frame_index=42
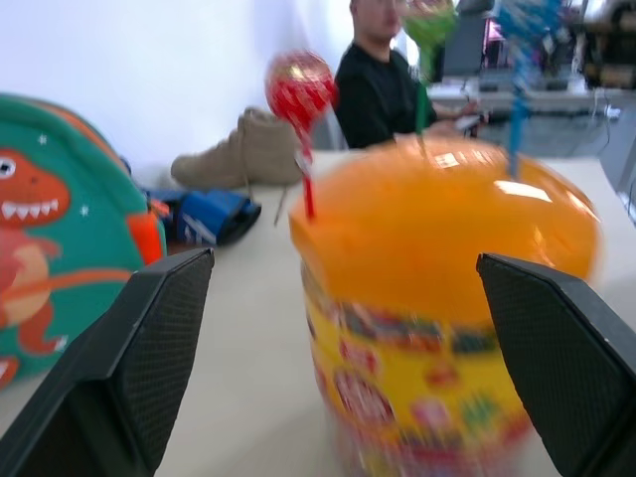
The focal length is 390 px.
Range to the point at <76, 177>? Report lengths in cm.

39.1

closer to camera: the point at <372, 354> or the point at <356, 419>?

point at <372, 354>

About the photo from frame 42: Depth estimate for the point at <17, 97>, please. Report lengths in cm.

38.3

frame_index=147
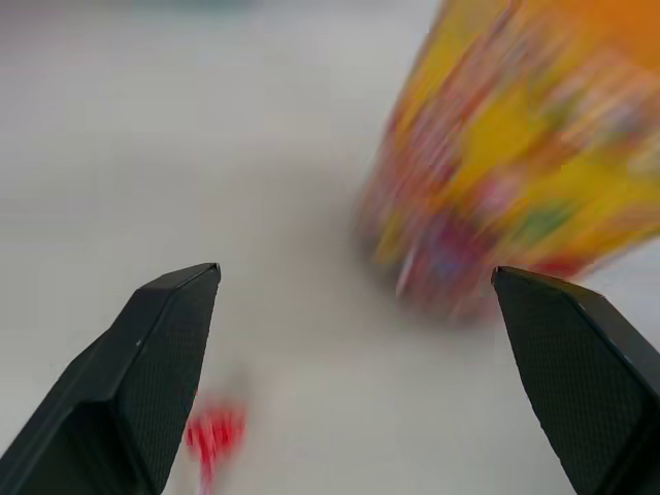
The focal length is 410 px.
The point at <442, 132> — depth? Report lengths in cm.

16.1

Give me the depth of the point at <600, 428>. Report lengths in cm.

6.4

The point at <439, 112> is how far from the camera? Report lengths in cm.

16.1

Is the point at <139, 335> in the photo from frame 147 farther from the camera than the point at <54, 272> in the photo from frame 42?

Nope

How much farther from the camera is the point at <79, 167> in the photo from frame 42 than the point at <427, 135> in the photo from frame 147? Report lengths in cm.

22.4

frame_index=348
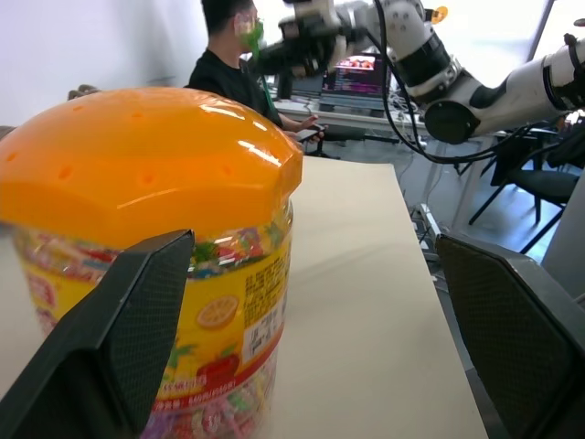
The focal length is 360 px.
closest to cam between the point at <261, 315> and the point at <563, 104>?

point at <261, 315>

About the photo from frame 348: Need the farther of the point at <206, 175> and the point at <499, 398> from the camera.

point at <206, 175>

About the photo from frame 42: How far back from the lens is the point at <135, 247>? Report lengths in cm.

40.9

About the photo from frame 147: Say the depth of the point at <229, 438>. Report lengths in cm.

17.4

